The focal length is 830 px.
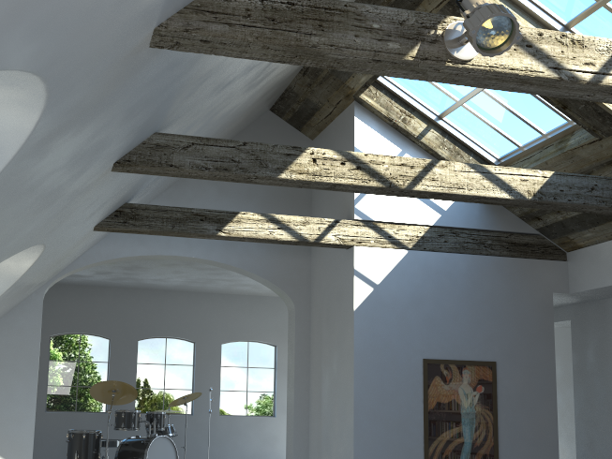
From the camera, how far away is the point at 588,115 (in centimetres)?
641

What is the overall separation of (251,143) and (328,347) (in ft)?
10.6

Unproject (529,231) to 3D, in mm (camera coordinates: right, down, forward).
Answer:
(2165, 27, 8260)

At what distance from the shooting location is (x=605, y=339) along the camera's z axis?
8.52 metres

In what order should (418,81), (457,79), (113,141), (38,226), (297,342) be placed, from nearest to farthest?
1. (457,79)
2. (113,141)
3. (38,226)
4. (418,81)
5. (297,342)

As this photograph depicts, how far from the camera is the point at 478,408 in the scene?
7724mm

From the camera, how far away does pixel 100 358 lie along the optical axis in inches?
514

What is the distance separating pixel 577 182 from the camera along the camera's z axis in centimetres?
616

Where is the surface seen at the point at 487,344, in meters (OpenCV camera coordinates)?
(1.69, 1.08, 7.89)

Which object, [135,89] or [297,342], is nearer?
[135,89]

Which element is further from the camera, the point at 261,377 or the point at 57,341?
the point at 261,377

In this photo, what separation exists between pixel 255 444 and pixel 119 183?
8433 millimetres

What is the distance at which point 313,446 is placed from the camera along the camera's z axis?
833 centimetres

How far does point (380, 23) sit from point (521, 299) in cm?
504

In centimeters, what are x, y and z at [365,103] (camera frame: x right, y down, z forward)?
(55, -118, 792)

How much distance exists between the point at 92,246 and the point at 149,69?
4650mm

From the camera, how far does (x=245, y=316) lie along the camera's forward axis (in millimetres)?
13825

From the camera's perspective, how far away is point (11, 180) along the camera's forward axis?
370 cm

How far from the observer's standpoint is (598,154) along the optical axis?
6747 millimetres

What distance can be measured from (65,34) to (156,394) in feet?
36.8

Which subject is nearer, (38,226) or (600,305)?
(38,226)

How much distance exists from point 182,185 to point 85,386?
566 cm

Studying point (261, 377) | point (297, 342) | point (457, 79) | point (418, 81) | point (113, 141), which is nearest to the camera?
point (457, 79)
